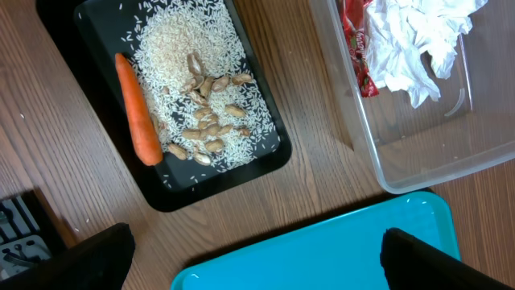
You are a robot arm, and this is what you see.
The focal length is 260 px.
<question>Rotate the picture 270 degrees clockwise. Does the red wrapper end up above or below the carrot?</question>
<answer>above</answer>
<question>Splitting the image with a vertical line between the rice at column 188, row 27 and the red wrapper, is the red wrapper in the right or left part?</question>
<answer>right</answer>
